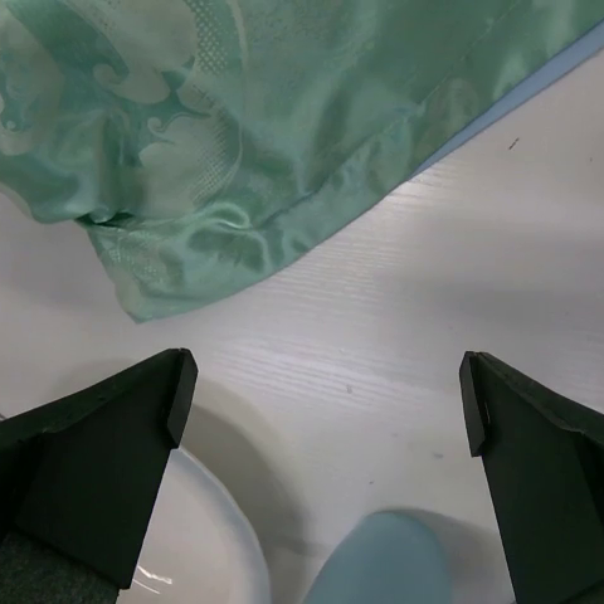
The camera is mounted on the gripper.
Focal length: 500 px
The forward offset of the plate at column 201, row 541 from the gripper's fingertips along the gripper's pointing direction is 0.012 m.
To be in line with the cloth at column 183, row 126, the fingertips should slide 0.076 m to the left.
The along-axis distance from the fingertips to the cloth at column 183, row 126 works out to 0.143 m.
